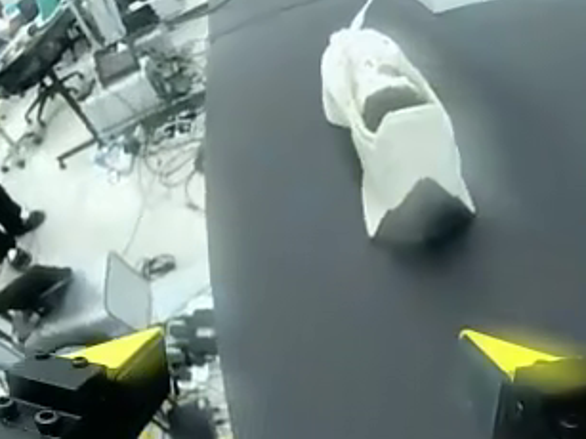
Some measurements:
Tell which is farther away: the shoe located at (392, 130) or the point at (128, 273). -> point at (128, 273)
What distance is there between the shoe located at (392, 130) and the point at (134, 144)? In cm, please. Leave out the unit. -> 199.1
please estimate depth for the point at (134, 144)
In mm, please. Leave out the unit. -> 1994
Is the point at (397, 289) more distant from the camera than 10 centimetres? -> Yes.
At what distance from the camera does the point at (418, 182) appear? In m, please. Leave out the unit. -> 0.266
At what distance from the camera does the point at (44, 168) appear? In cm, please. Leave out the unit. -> 230.9
